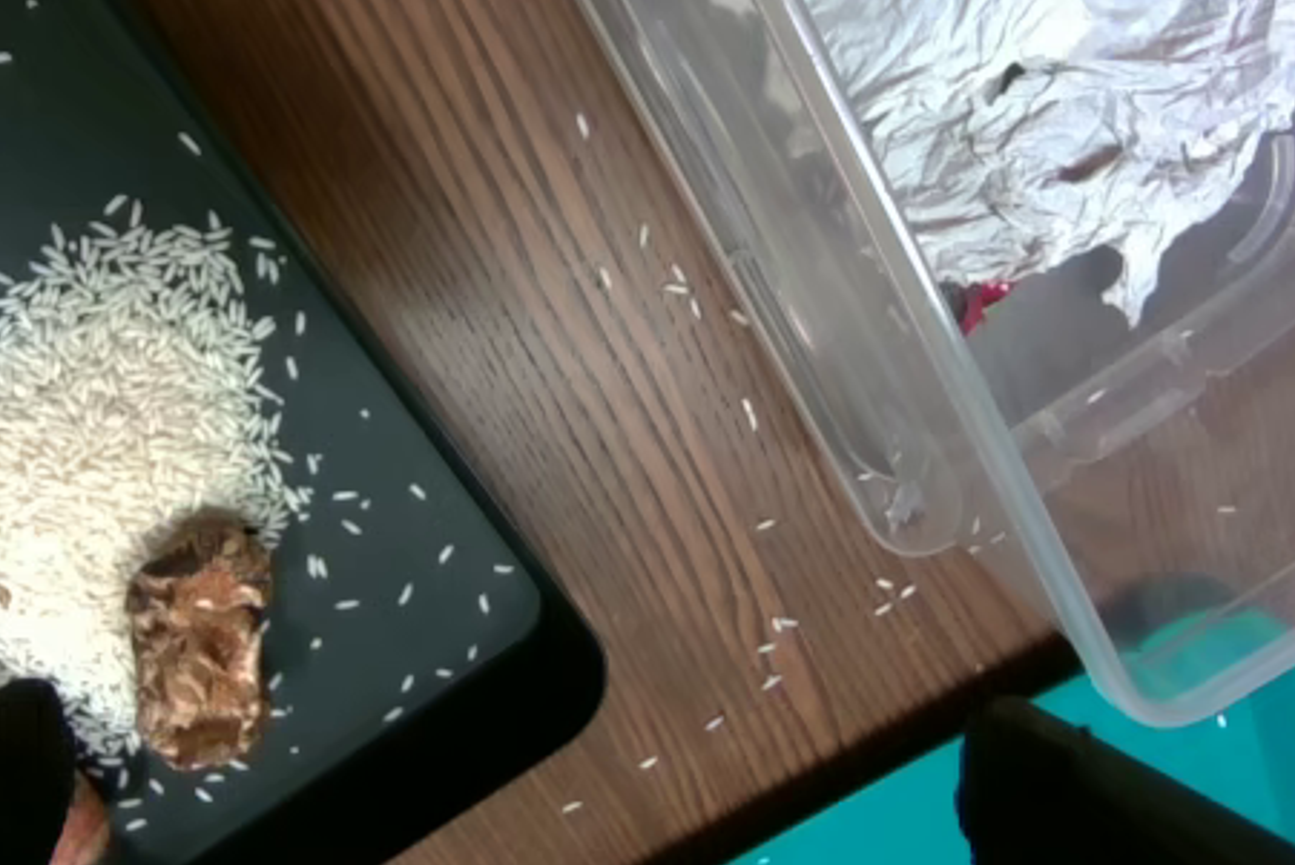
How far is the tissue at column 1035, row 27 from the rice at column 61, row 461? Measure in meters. 0.267
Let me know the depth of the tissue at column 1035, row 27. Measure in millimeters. 222
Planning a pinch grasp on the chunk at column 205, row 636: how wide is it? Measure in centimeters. 3.4
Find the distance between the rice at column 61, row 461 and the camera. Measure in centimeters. 24.4
